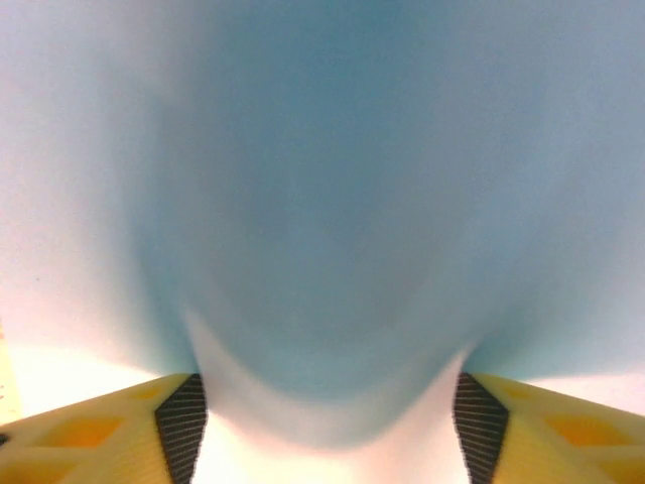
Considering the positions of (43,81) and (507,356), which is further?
(507,356)

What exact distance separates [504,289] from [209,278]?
6.6 cm

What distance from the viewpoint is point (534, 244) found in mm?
83

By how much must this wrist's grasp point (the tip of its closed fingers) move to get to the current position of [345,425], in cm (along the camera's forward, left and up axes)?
(1.3, -0.4, -1.4)

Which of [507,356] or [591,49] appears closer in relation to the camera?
[591,49]

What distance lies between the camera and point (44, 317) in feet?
0.313

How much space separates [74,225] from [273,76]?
54mm

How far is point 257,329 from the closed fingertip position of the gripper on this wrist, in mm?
23

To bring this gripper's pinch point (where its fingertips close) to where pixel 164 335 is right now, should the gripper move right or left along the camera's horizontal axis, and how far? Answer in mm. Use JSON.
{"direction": "left", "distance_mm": 40}

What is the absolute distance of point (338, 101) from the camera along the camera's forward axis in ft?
0.240

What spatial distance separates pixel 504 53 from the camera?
0.069 m

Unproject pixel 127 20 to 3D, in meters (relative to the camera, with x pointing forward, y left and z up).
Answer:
(0.069, 0.035, 0.040)

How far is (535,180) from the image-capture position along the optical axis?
7.8 cm

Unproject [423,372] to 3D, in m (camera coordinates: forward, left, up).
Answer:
(0.098, -0.025, -0.031)

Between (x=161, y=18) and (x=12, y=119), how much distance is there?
0.121 feet

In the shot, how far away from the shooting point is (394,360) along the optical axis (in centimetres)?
9.7

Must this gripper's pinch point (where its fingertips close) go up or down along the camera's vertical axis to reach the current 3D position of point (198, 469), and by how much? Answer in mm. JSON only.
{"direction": "down", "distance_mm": 31}

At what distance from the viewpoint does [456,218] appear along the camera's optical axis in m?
0.081

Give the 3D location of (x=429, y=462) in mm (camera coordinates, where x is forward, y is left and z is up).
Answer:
(111, -30, -61)

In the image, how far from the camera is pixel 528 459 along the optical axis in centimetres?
6.1

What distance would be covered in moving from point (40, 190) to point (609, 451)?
11.2 centimetres

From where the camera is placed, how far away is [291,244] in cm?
8.5

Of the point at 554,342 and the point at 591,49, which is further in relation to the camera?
the point at 554,342

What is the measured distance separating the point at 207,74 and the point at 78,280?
56 mm
